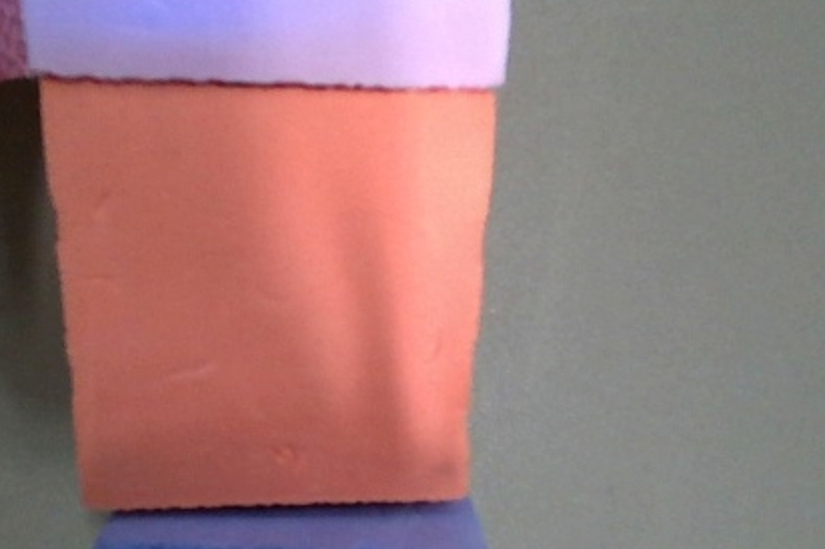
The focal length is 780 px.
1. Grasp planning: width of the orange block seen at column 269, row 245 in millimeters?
57 mm
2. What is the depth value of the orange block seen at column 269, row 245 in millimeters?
103 mm
